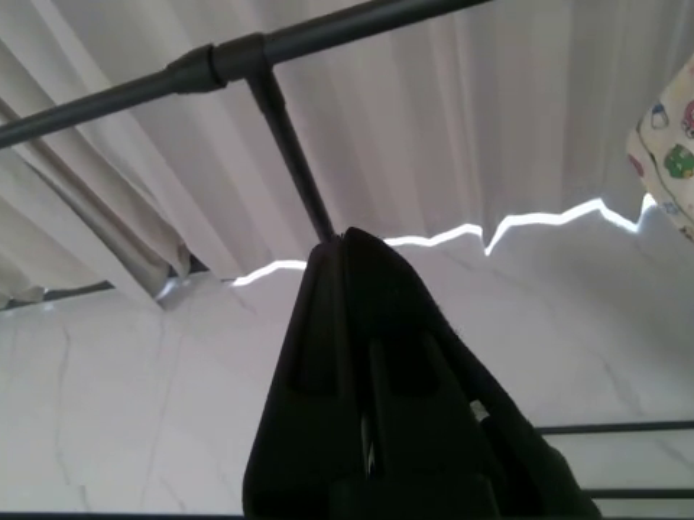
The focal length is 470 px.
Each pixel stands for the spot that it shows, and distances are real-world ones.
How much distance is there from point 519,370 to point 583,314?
0.248 metres

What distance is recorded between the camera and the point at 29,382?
68.59 inches

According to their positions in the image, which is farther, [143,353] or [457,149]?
[143,353]

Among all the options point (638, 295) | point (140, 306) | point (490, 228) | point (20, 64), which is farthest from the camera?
point (140, 306)

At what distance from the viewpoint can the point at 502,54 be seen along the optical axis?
1.176 m

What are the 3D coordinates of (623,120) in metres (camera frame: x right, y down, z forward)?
(0.741, -0.375, 1.319)

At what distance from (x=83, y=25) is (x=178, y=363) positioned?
3.591ft

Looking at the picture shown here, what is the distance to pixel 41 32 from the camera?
1.030 meters

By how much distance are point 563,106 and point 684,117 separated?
28.62 inches

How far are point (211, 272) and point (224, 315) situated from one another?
0.599ft

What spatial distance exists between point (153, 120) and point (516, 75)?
97.1cm

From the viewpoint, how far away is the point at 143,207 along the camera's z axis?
156.1cm

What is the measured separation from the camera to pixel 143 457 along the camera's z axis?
1431 millimetres

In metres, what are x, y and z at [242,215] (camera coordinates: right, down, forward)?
(-0.366, -0.150, 1.599)

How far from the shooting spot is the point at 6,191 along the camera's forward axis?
1.353m

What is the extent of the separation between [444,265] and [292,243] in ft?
1.769

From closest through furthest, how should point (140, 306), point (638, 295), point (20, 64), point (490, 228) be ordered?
point (20, 64) < point (638, 295) < point (490, 228) < point (140, 306)

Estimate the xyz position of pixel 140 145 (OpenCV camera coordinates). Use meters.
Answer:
(-0.593, -0.330, 1.294)

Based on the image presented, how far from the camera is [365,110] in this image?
1.296 meters

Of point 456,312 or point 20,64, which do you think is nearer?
point 20,64

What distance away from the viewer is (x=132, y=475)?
1400mm

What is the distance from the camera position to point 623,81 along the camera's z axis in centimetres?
123.4
